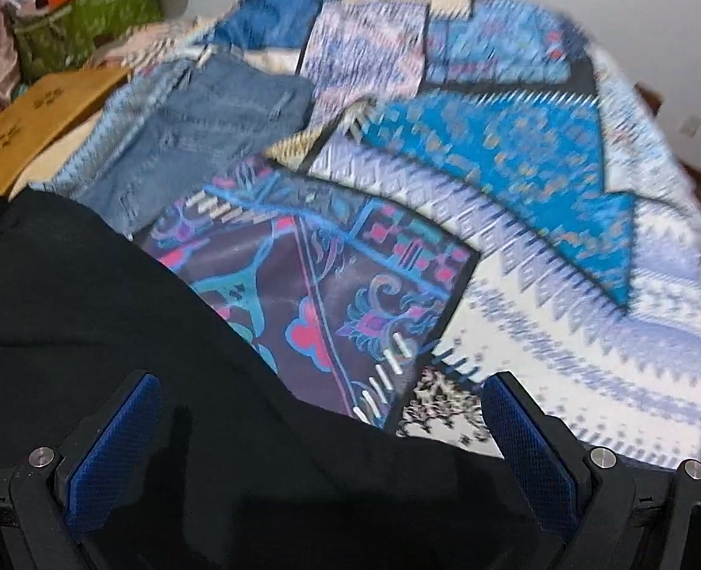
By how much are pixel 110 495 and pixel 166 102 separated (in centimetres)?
46.3

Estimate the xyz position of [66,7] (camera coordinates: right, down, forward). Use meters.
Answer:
(-0.995, -0.994, 0.801)

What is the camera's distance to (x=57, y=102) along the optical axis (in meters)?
0.52

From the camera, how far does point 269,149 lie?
0.832 ft

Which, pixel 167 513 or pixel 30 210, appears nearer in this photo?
pixel 167 513

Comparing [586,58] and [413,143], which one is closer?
[413,143]

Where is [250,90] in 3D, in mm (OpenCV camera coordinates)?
(-119, -237, 413)

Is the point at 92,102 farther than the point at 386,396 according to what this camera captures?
Yes

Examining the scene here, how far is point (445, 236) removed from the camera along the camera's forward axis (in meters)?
0.23

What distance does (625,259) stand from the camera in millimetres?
268

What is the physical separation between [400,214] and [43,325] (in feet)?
0.68

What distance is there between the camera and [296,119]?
39.0 cm

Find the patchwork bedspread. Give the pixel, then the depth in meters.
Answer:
(548,207), 0.259 meters

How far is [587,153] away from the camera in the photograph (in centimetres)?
32.5

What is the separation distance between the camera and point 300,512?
0.377ft

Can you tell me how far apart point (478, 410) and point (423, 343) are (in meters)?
0.05

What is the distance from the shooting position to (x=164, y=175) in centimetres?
35.3

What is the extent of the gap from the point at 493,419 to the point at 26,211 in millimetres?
405
